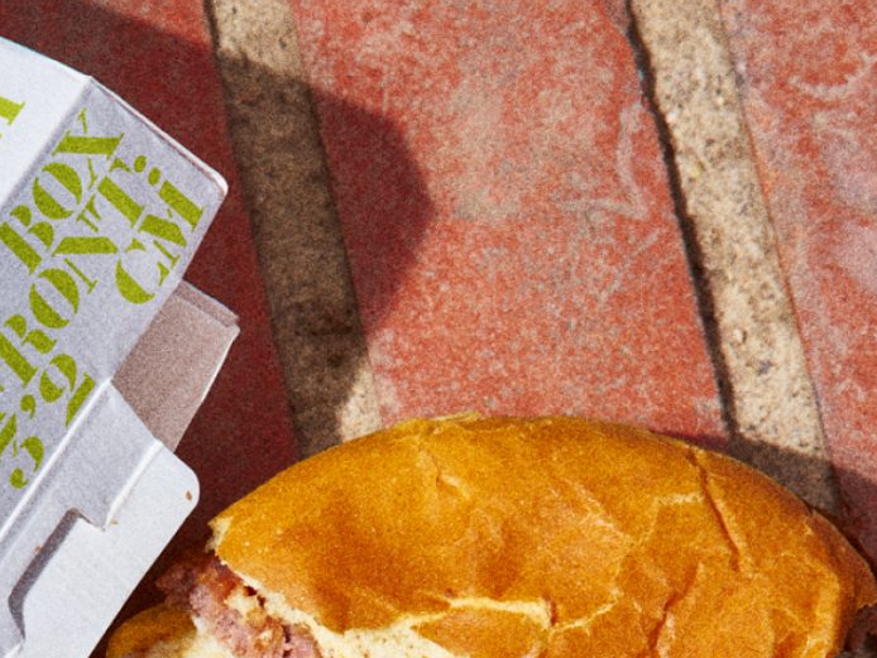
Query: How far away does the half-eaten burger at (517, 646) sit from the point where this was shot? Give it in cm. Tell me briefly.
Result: 43.3 cm from the camera.
